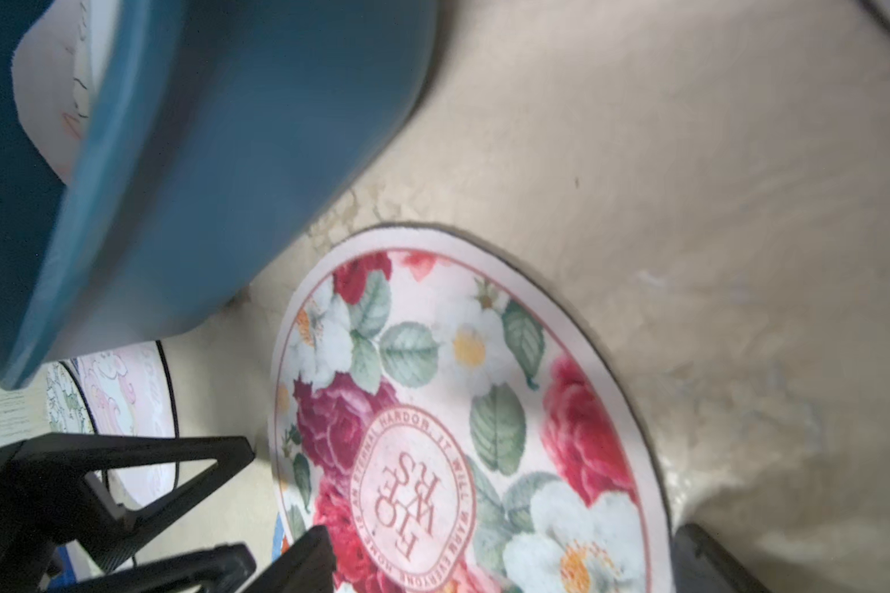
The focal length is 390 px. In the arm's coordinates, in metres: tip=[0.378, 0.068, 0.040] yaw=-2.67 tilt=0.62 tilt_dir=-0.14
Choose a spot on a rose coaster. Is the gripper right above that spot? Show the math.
Rose coaster: pixel (122, 378)
Where the gripper would land: (547, 505)
Error right in the picture ≈ -0.355 m
Error up in the picture ≈ -0.005 m (measured parallel to the ground, though from here the point appears above the landing spot)
Picture right, in the arm's axes = (cos(yaw), sin(yaw)) = (cos(-2.67), sin(-2.67)) = (-0.891, -0.454)
Picture up, in the arm's axes = (-sin(yaw), cos(yaw)) = (0.454, -0.891)
Move = error right × picture right + error up × picture up = -0.355 × (-0.891, -0.454) + (-0.005) × (0.454, -0.891) = (0.314, 0.166) m
Target = tip + move = (0.378, 0.068) + (0.314, 0.166) = (0.692, 0.234) m
Distance to move = √(0.314² + 0.166²) = 0.355 m
Lined up (within 0.02 m)? 0.355 ≥ 0.02, so no
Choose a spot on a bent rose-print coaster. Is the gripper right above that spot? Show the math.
Bent rose-print coaster: pixel (459, 445)
Where the gripper would land: (547, 505)
Error right in the picture ≈ -0.033 m
Error up in the picture ≈ 0.011 m
Picture right, in the arm's axes = (cos(yaw), sin(yaw)) = (cos(-2.67), sin(-2.67)) = (-0.891, -0.454)
Picture up, in the arm's axes = (-sin(yaw), cos(yaw)) = (0.454, -0.891)
Move = error right × picture right + error up × picture up = -0.033 × (-0.891, -0.454) + 0.011 × (0.454, -0.891) = (0.034, 0.005) m
Target = tip + move = (0.378, 0.068) + (0.034, 0.005) = (0.412, 0.073) m
Distance to move = √(0.034² + 0.005²) = 0.034 m
Lined up (within 0.02 m)? 0.034 ≥ 0.02, so no
